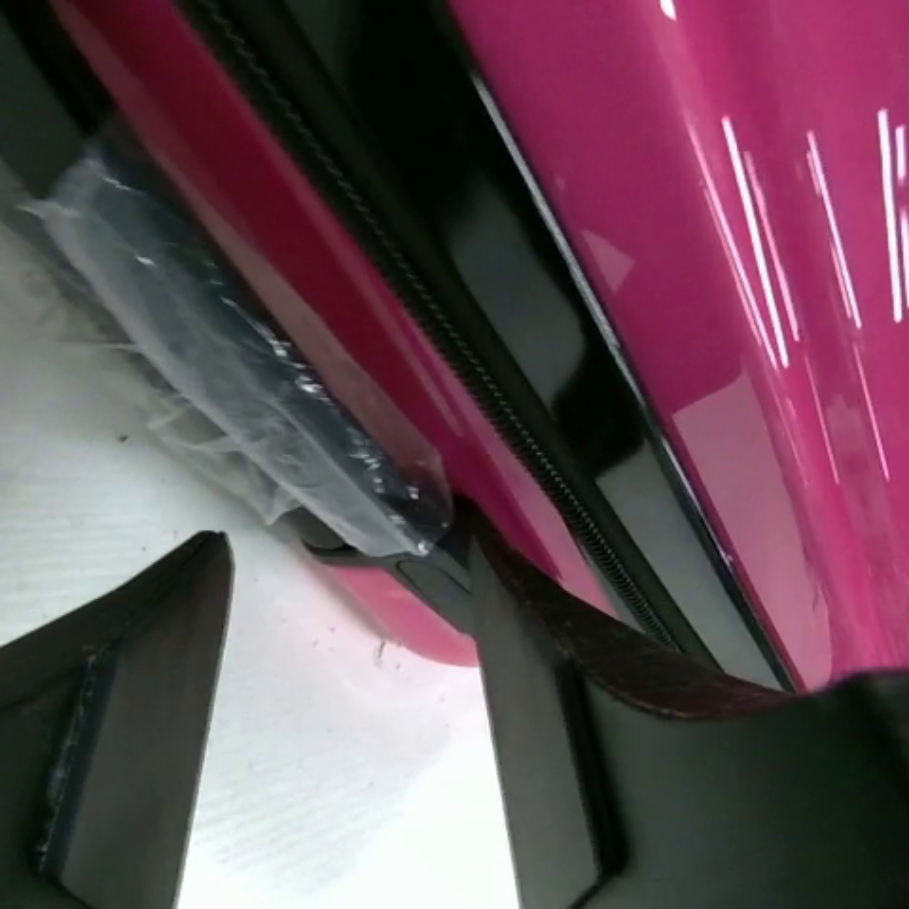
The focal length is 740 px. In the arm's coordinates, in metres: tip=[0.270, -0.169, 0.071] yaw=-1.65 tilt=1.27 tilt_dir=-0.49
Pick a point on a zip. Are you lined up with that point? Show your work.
Zip: pixel (231, 57)
Spot straight below the gripper: (149, 558)
Error right in the image ≈ -0.062 m (measured in the arm's xy plane; from this camera angle, the point appears right of the landing spot)
Error up in the image ≈ 0.053 m
Image right, in the arm's axes = (cos(yaw), sin(yaw)) = (cos(-1.65), sin(-1.65)) = (-0.079, -0.997)
Image up, in the arm's axes = (-sin(yaw), cos(yaw)) = (0.997, -0.079)
Move = error right × image right + error up × image up = -0.062 × (-0.079, -0.997) + 0.053 × (0.997, -0.079) = (0.058, 0.058) m
Goal = tip + move = (0.270, -0.169) + (0.058, 0.058) = (0.328, -0.111) m
Distance to move = √(0.058² + 0.058²) = 0.082 m
Lined up (within 0.02 m)? 0.082 ≥ 0.02, so no
